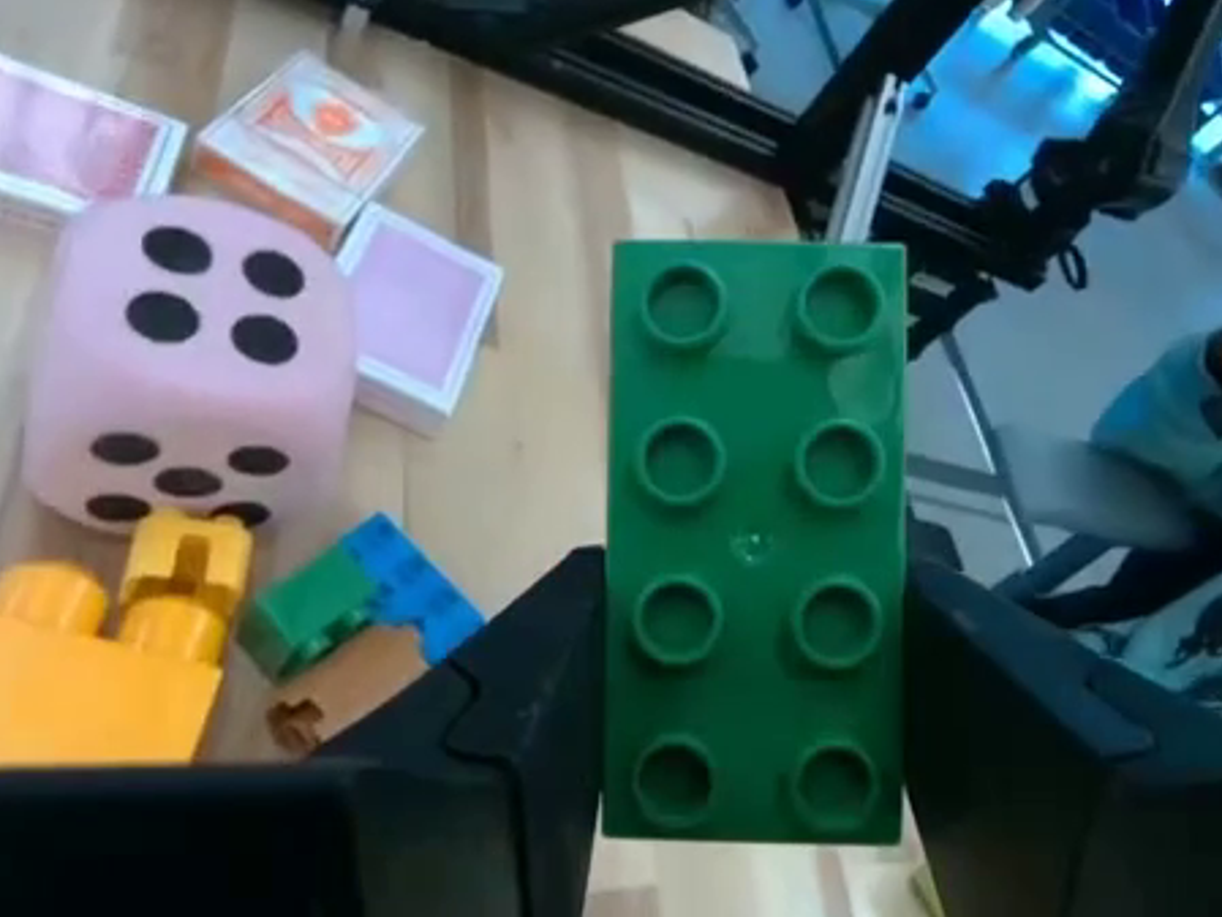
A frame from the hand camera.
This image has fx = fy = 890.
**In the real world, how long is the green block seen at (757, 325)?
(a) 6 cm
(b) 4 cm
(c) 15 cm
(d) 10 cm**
(a)

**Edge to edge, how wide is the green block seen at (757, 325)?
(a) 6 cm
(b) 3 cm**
(b)

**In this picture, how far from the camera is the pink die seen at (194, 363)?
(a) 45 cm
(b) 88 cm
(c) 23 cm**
(c)

